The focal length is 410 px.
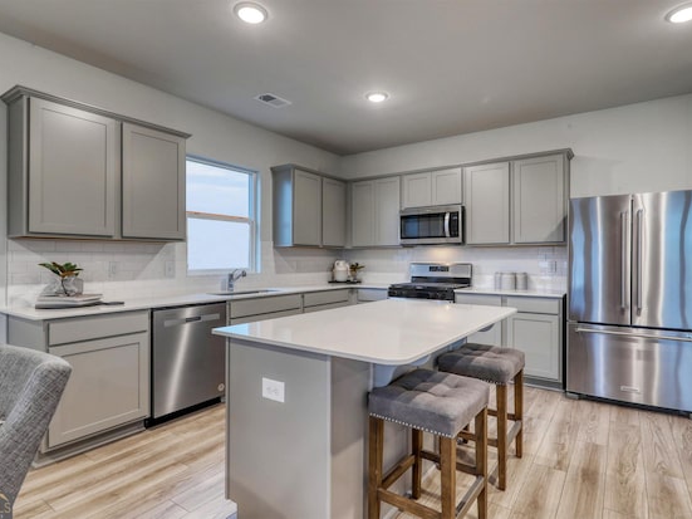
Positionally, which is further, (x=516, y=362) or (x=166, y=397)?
(x=166, y=397)

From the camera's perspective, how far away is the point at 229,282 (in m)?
4.02

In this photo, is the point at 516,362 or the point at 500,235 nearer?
the point at 516,362

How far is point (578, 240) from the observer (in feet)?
11.7

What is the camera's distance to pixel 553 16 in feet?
8.39

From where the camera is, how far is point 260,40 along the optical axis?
276cm

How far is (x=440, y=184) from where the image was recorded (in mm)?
4797

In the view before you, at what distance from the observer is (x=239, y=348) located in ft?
6.24

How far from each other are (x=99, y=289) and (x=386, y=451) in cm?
251

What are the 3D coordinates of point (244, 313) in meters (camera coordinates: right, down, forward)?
(-0.89, 0.47, 3.55)

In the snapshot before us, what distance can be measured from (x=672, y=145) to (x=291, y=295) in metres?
3.85

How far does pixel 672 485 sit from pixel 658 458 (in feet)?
1.15

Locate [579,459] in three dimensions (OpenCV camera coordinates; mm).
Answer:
(1431, 1225, 2537)

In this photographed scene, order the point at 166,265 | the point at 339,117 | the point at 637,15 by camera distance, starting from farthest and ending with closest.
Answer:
the point at 339,117 > the point at 166,265 > the point at 637,15

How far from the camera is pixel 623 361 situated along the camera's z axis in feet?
11.2

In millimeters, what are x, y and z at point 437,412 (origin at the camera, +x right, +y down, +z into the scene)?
(353, 592, 1585)

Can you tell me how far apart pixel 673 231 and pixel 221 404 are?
385cm

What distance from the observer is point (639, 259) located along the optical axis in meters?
3.30

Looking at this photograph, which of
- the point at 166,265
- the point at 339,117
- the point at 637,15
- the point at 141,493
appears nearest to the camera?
the point at 141,493

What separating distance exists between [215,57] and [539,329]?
3.62m

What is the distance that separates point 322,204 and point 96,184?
8.81 feet

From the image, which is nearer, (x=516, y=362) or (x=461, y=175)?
(x=516, y=362)

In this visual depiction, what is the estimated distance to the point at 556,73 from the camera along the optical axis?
332cm
